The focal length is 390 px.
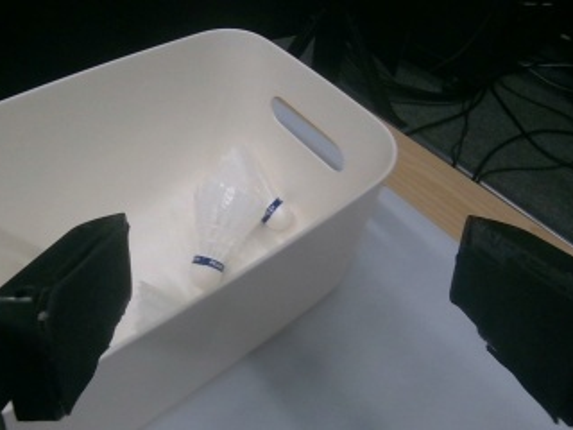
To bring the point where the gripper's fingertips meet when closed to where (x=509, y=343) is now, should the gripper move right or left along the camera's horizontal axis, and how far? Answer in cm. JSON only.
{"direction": "right", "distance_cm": 4.4}

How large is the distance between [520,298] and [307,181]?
246mm

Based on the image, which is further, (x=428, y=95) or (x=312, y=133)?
(x=428, y=95)

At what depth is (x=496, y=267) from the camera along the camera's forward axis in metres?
0.081

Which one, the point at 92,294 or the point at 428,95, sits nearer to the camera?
the point at 92,294

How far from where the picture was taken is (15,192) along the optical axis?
0.265m

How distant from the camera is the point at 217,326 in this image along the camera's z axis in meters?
0.196

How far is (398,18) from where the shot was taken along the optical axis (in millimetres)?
1285

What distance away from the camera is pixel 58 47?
98.7 cm

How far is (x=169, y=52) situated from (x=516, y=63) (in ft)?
5.869

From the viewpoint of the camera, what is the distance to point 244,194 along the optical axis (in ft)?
1.126

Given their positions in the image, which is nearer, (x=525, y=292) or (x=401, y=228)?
(x=525, y=292)

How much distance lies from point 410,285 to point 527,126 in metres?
1.402

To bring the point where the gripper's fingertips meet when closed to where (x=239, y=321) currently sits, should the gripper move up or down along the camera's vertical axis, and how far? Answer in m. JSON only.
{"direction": "down", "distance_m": 0.052}

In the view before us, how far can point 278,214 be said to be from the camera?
1.127 feet

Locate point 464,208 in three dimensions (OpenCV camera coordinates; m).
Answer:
(0.182, -0.006, 0.416)

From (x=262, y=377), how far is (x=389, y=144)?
183 millimetres

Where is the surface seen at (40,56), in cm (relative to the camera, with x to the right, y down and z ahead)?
(-65.3, -42.1, 97.2)

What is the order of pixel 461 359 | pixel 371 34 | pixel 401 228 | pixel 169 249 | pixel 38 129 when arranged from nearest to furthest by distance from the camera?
pixel 38 129, pixel 461 359, pixel 169 249, pixel 401 228, pixel 371 34

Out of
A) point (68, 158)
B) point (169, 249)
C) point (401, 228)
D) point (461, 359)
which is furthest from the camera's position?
point (401, 228)

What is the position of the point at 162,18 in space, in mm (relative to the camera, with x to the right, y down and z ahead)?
(-370, -584, 1124)

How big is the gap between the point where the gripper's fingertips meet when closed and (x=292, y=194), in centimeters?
22.7

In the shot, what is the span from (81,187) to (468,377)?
0.326m

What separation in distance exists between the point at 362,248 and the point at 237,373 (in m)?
0.152

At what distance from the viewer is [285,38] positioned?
1.501m

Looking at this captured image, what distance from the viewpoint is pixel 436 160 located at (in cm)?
45.6

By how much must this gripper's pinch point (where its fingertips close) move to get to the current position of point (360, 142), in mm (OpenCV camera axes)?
(47, -52, 135)
